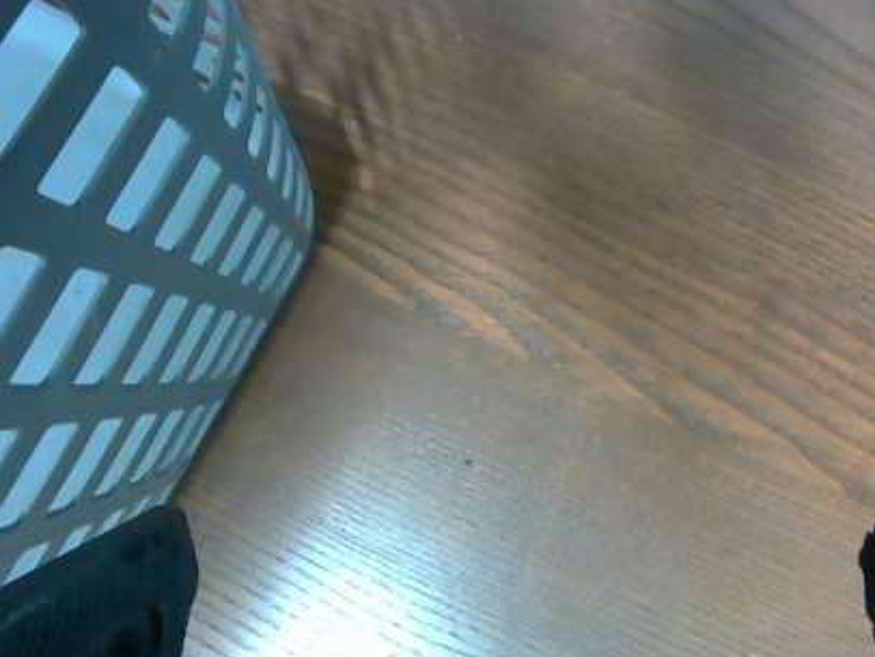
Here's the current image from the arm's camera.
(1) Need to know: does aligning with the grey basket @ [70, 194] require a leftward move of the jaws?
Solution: yes
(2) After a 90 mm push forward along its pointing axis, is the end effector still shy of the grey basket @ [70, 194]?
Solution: no
